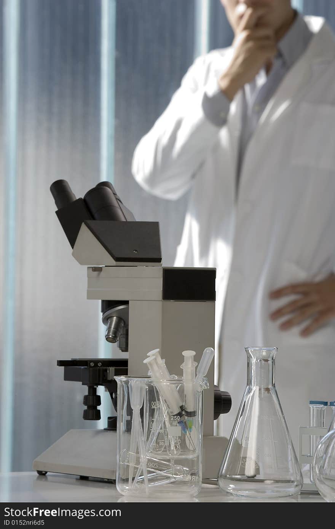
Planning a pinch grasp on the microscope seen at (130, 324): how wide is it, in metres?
0.181 m.
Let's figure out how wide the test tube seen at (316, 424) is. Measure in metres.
0.015 m.
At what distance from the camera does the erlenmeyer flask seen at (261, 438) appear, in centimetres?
89.1 cm.
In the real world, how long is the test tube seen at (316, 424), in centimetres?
8.6 cm.
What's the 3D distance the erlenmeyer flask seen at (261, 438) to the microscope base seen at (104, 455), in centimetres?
19.9 cm.
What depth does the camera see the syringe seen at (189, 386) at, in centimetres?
90.6 cm.
